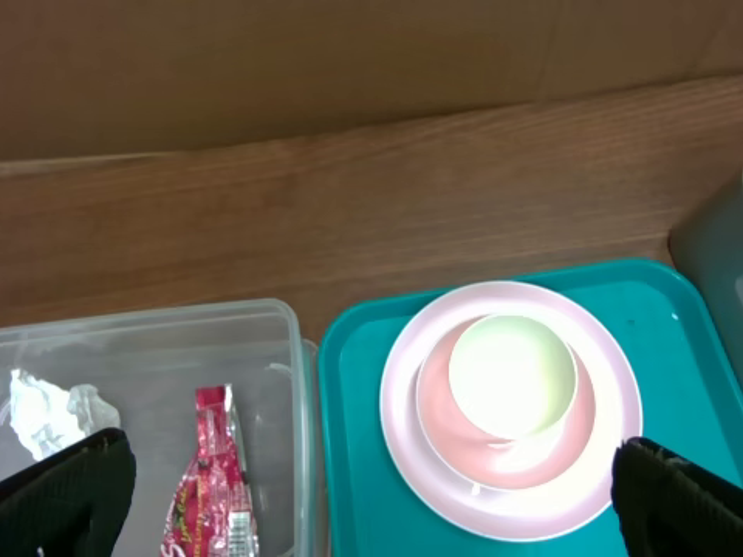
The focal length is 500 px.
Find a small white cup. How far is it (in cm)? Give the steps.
Position in the image: (514, 365)
Opposite edges: (449, 378), (576, 378)
Apparent size = 576 - 449 = 127 px
Actual size ~ 7.4 cm
Depth = focal length * actual size / apparent size = 500 * 7.4 / 127 = 29.1 cm
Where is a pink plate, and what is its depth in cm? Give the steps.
Position in the image: (523, 515)
Opposite edges: (456, 524), (559, 295)
Apparent size = sqrt((559 - 456)**2 + (524 - 295)**2) = 251 px
Actual size ~ 18.3 cm
Depth = focal length * actual size / apparent size = 500 * 18.3 / 251 = 36.5 cm
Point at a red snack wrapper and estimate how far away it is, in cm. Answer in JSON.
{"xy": [211, 528], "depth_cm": 35.7}
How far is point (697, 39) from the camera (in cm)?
43.5
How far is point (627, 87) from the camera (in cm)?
48.6
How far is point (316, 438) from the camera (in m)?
0.389
